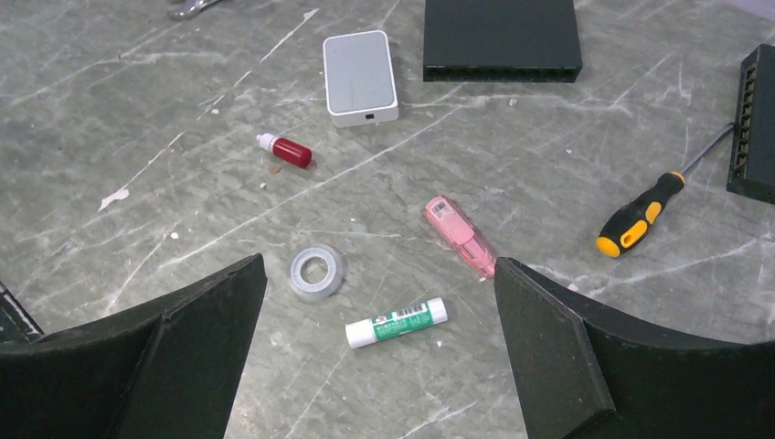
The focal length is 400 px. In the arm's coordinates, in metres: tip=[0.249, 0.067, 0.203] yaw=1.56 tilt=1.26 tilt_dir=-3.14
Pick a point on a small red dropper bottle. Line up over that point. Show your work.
Small red dropper bottle: pixel (286, 150)
Going straight down, the gripper lands at: (402, 326)
Offset right in the image ≈ -0.110 m
Offset up in the image ≈ 0.165 m
Image right, in the arm's axes = (cos(yaw), sin(yaw)) = (cos(1.56), sin(1.56)) = (0.011, 1.000)
Image up, in the arm's axes = (-sin(yaw), cos(yaw)) = (-1.000, 0.011)
Move = offset right · image right + offset up · image up = -0.110 · (0.011, 1.000) + 0.165 · (-1.000, 0.011) = (-0.166, -0.108) m
Goal = tip + move = (0.249, 0.067) + (-0.166, -0.108) = (0.083, -0.041) m
Length of the move = √((-0.166)² + (-0.108)²) = 0.198 m
Lined up already (within 0.02 m)? 0.198 ≥ 0.02, so no
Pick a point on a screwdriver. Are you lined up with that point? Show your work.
Screwdriver: pixel (628, 226)
Going straight down, the gripper lands at: (402, 326)
Offset right in the image ≈ 0.187 m
Offset up in the image ≈ 0.077 m
Image right, in the arm's axes = (cos(yaw), sin(yaw)) = (cos(1.56), sin(1.56)) = (0.011, 1.000)
Image up, in the arm's axes = (-sin(yaw), cos(yaw)) = (-1.000, 0.011)
Move = offset right · image right + offset up · image up = 0.187 · (0.011, 1.000) + 0.077 · (-1.000, 0.011) = (-0.075, 0.188) m
Goal = tip + move = (0.249, 0.067) + (-0.075, 0.188) = (0.174, 0.255) m
Length of the move = √((-0.075)² + 0.188²) = 0.202 m
Lined up (within 0.02 m)? 0.202 ≥ 0.02, so no
